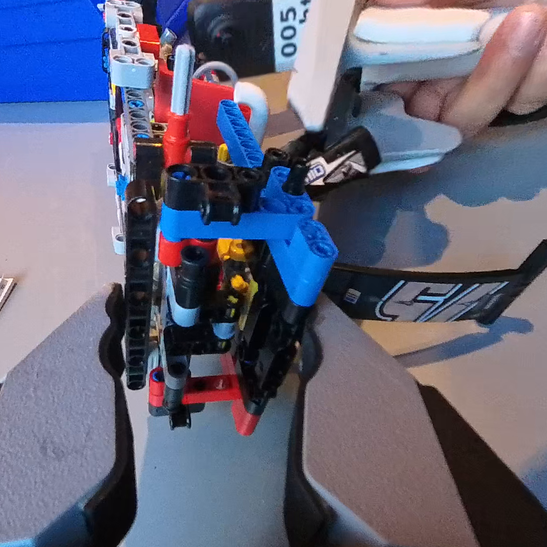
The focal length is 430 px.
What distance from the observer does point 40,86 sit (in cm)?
37.8

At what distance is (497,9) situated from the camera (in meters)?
0.227

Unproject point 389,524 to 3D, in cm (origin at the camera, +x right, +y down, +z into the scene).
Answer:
(1.7, 3.8, 6.4)

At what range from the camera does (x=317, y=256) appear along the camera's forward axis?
10.5cm

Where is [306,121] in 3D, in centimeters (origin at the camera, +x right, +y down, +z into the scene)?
(0.8, -4.7, 14.9)

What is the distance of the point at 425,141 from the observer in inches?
7.71

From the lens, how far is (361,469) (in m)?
0.073

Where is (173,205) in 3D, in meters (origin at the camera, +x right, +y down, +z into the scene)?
(-0.024, -0.015, 0.101)

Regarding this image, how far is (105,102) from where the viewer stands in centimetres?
37.7

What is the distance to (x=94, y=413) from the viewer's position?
78 mm

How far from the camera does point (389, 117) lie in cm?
21.0

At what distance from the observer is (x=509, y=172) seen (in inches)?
10.09
